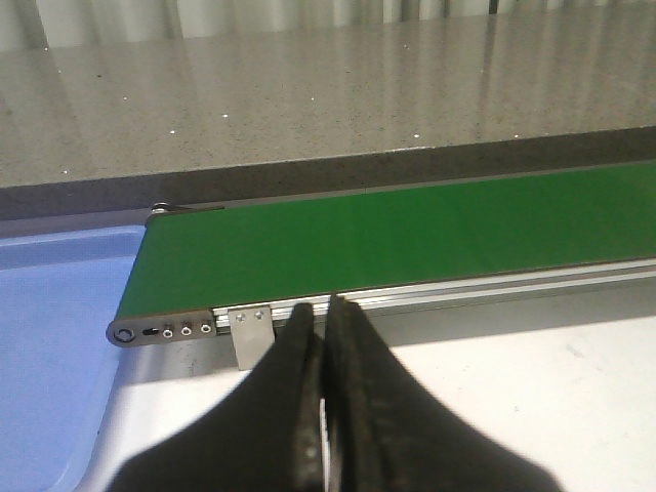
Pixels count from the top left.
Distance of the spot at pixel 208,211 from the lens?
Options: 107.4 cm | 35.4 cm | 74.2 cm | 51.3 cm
51.3 cm
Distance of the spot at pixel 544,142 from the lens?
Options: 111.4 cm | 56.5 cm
56.5 cm
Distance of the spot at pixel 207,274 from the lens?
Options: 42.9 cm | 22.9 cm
42.9 cm
